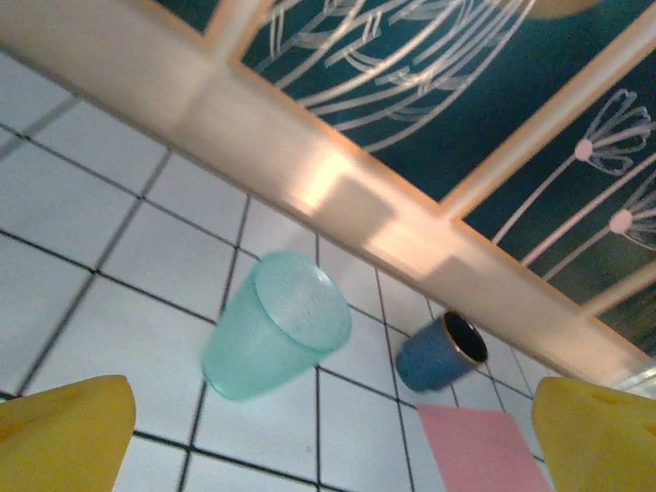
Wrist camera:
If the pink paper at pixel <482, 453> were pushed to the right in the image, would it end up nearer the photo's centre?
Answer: No.
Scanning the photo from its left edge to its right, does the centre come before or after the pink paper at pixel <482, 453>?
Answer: Before.
